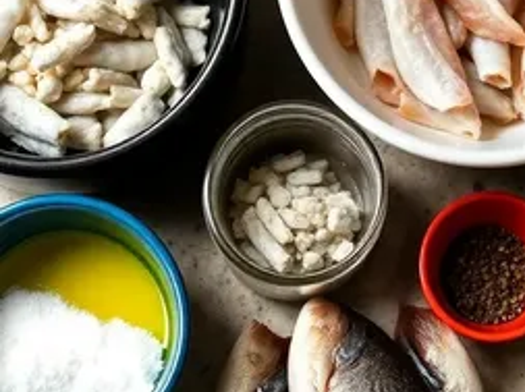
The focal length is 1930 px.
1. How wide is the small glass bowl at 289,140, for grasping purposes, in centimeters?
8 centimeters.
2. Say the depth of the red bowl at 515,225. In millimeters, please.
833 millimeters.
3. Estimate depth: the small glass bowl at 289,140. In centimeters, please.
84 centimeters.
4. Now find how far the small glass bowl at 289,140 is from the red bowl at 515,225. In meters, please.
0.10 meters.
